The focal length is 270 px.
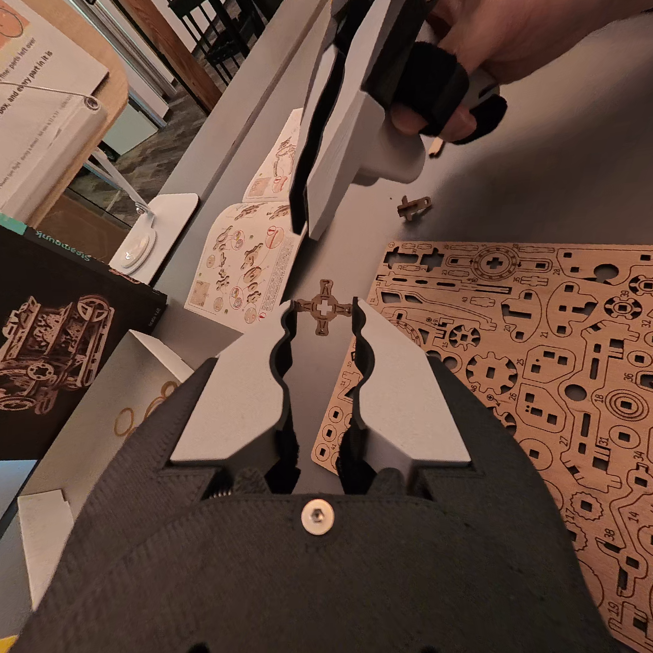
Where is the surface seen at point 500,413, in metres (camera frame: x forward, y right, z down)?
(0.138, 0.088, 0.044)

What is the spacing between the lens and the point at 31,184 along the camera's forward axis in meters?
0.260

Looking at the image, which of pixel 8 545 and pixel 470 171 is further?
pixel 8 545

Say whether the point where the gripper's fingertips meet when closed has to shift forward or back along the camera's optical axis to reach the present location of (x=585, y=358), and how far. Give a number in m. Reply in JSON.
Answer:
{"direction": "back", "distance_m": 0.022}

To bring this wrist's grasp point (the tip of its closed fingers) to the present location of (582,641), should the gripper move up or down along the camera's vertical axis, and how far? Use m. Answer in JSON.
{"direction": "down", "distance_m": 0.060}

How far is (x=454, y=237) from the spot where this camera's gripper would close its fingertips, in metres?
0.107

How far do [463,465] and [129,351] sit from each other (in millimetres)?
332

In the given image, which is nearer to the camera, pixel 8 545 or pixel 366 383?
pixel 366 383

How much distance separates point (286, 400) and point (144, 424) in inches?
1.47

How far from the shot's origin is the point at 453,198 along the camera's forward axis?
7.90 inches

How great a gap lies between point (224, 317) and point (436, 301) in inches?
7.69

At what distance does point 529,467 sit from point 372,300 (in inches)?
5.74

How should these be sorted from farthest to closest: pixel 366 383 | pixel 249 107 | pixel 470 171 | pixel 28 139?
pixel 249 107, pixel 28 139, pixel 470 171, pixel 366 383

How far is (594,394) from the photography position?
0.125 metres

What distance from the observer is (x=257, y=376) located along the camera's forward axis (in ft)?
0.283

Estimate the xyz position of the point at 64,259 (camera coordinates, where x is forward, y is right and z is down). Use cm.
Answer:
(24.7, -23.6, -6.0)

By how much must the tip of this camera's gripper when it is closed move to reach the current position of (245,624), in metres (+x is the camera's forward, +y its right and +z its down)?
(-0.114, -0.011, 0.057)

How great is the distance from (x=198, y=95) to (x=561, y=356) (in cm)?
328.5

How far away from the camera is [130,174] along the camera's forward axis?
3.294 metres

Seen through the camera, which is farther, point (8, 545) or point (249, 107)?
point (249, 107)

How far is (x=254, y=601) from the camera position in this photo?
4.1 centimetres

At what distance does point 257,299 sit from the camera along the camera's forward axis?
0.820ft

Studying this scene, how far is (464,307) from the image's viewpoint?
0.544 feet

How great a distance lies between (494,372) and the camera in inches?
5.74

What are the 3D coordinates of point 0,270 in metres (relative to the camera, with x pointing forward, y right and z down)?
(0.218, -0.260, -0.045)

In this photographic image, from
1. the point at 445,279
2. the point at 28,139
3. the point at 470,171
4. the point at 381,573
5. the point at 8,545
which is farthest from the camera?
the point at 8,545

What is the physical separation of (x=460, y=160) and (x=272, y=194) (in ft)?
0.633
